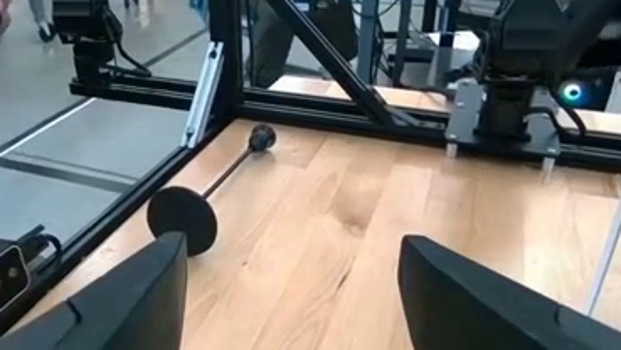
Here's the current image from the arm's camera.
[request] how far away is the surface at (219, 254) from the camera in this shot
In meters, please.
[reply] 0.496 meters
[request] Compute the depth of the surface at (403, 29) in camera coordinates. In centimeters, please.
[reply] 295.0 centimeters
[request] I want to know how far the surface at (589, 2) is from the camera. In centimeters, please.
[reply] 27.7 centimeters
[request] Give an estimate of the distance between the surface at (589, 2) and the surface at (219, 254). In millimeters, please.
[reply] 346 millimeters
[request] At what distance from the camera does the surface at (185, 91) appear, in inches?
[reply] 31.7 inches
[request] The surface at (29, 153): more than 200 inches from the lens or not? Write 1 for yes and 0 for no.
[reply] 0
